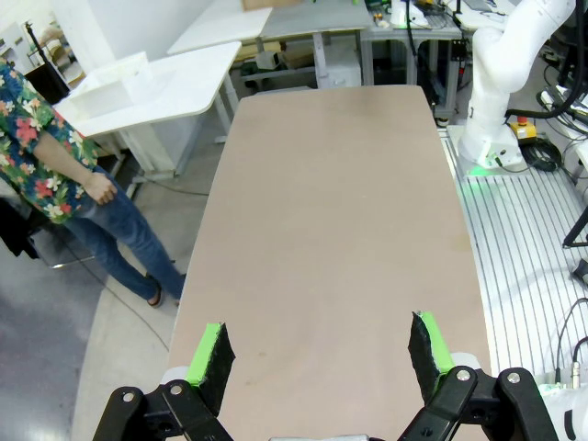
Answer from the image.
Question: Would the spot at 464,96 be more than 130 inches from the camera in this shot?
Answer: No

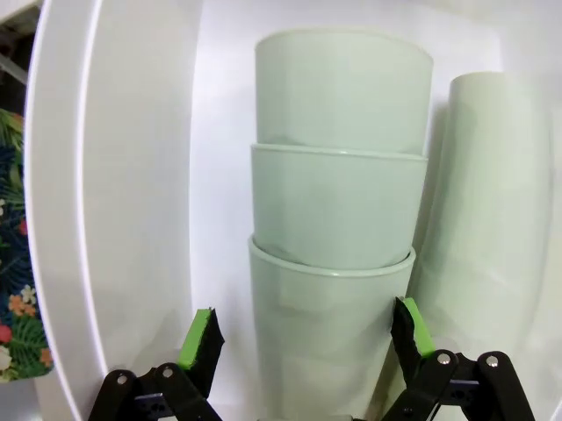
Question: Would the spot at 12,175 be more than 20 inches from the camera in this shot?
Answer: No

